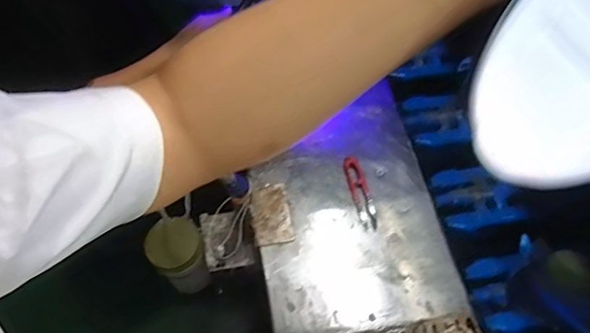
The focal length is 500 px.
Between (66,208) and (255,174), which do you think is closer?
(66,208)

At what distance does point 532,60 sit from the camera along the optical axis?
238mm

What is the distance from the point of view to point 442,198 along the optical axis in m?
0.693

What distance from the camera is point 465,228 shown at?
0.671 meters

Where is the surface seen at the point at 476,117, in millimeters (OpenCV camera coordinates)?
(88, -24, 242)

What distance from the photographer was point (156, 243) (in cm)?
66.5

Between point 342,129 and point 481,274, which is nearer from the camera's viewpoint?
point 481,274

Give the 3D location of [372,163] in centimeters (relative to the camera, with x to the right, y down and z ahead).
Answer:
(10.7, -0.4, 68.5)

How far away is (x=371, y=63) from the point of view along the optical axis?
0.299 meters

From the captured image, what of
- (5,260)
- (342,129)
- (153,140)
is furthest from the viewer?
(342,129)

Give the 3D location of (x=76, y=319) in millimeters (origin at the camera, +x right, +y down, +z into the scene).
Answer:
(-499, 349, 1128)

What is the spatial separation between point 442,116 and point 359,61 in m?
0.497

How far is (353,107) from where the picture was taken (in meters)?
0.730

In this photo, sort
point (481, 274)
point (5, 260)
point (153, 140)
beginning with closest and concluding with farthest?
point (5, 260) → point (153, 140) → point (481, 274)

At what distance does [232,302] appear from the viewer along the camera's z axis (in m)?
1.201

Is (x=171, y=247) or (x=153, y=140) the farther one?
(x=171, y=247)

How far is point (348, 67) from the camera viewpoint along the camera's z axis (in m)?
0.301

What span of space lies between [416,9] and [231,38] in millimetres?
114

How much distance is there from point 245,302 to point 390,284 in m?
0.676

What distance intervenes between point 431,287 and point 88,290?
0.848 m

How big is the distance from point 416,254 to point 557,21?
425 millimetres

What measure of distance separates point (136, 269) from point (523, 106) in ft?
3.565

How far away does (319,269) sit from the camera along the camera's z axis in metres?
0.605
